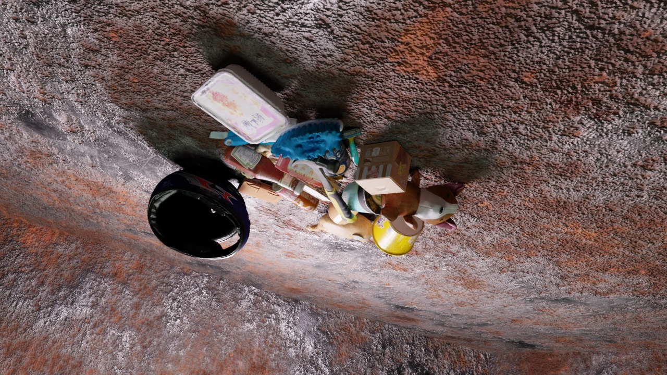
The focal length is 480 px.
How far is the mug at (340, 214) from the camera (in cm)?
137.0
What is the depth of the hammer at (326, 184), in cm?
115.7
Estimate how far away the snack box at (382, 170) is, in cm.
109.1
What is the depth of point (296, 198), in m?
1.365
